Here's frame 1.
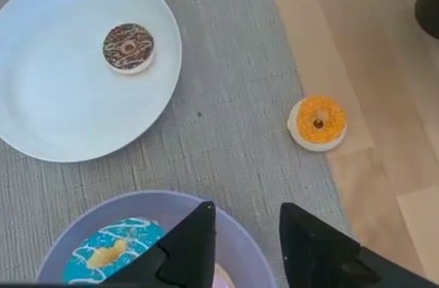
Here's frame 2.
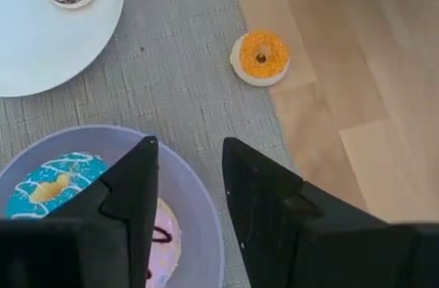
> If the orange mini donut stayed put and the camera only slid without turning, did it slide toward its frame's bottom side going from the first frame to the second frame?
yes
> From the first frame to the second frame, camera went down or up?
down
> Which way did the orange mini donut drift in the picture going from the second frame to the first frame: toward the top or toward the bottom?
toward the bottom
